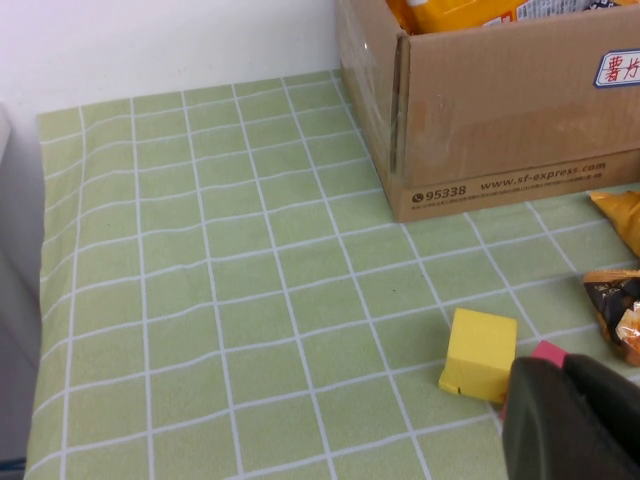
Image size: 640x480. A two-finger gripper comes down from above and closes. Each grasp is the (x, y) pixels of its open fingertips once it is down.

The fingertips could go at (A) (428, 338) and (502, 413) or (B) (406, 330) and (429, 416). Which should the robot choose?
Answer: A

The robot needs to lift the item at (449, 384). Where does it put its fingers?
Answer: [[449, 324], [478, 409]]

